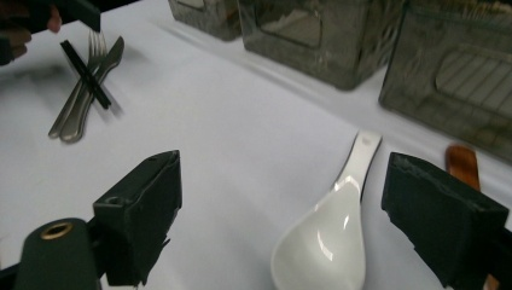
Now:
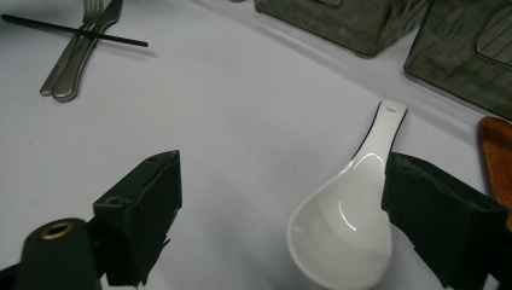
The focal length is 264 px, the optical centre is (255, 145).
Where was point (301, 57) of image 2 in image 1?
[286, 92]
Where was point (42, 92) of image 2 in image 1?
[51, 134]
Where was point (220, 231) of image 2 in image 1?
[213, 260]
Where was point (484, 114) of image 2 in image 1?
[452, 140]
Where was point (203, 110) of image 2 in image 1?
[198, 146]
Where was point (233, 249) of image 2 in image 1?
[225, 277]
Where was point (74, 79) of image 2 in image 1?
[79, 121]
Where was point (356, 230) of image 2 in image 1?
[334, 255]
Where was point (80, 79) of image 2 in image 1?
[85, 120]
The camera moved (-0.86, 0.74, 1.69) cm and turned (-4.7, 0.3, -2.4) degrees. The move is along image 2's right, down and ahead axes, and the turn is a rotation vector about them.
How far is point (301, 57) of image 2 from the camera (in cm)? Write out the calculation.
In image 1: (286, 92)
Lens distortion: small
With the camera's turn undone = (286, 92) rotated by (4.7, -0.3, 2.4) degrees = (288, 70)
Shift in x = 288 - 301 = -13 px
Pixels from centre = 288 - 255 = 33 px
Depth = (focal length * move right - pixels from centre * move ahead) / shift = (264 * (-0.86) - 33 * 1.69) / (-13) = (-227.04 - 55.77) / (-13) = -282.81 / (-13) = 21.8 cm
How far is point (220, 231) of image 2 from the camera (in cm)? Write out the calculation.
In image 1: (213, 260)
Lens distortion: small
With the camera's turn undone = (213, 260) rotated by (4.7, -0.3, 2.4) degrees = (209, 233)
Shift in x = 209 - 220 = -11 px
Pixels from centre = 209 - 255 = -46 px
Depth = (focal length * move right - pixels from centre * move ahead) / shift = (264 * (-0.86) - (-46) * 1.69) / (-11) = (-227.04 - (-77.74)) / (-11) = -149.3 / (-11) = 13.6 cm
